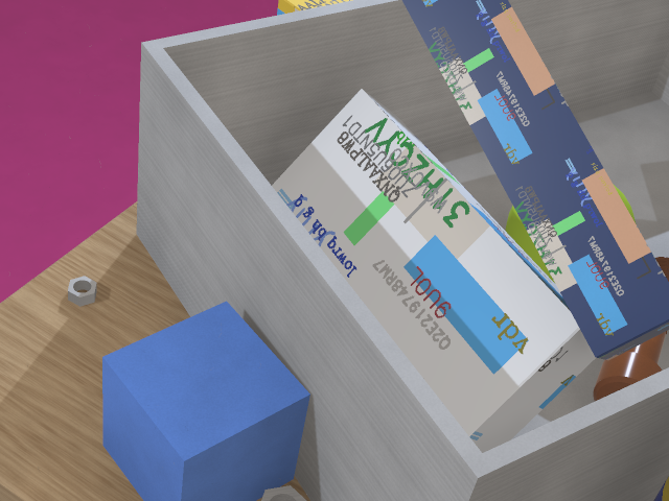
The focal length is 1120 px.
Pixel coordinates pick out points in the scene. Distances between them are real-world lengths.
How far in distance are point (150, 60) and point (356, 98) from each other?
109 millimetres

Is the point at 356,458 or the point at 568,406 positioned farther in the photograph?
the point at 568,406

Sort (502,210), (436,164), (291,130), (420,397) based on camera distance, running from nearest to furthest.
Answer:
1. (420,397)
2. (436,164)
3. (291,130)
4. (502,210)

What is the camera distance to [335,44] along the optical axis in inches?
22.11

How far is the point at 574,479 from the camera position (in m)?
0.411

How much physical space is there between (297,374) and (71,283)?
148 mm

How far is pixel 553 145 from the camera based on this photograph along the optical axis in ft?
1.481

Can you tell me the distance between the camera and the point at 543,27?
642mm

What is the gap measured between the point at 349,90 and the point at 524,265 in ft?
0.526

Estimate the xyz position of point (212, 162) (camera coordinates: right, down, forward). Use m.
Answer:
(-0.052, -0.037, 0.474)

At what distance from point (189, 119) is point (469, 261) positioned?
138mm

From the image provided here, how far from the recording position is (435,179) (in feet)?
1.702

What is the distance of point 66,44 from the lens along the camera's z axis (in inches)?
78.35

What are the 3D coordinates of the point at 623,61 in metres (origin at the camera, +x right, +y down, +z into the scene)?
(0.185, -0.121, 0.710)

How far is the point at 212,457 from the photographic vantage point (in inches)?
17.01

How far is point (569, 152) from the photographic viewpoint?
44.9 centimetres

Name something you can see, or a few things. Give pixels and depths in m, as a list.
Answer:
- box (436, 271): 0.504 m
- nut (82, 285): 0.553 m
- cube (202, 411): 0.437 m
